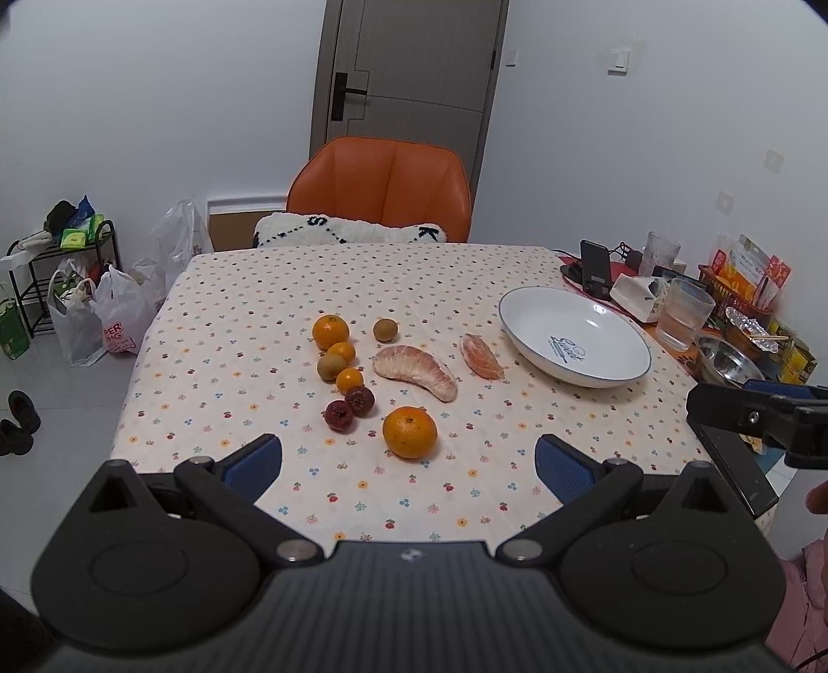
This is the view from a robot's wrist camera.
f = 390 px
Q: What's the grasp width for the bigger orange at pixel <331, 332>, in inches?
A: About 1.5 inches.
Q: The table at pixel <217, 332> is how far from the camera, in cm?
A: Looks like 40.6 centimeters.
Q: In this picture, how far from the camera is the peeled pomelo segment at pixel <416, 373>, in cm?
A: 37.7 centimeters.
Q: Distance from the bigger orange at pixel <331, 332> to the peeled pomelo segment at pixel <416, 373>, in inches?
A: Around 3.8 inches, point to point.
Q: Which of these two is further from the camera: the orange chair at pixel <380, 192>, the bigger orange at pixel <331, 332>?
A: The orange chair is deeper.
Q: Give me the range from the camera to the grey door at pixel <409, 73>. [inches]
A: That's 58.3 inches.
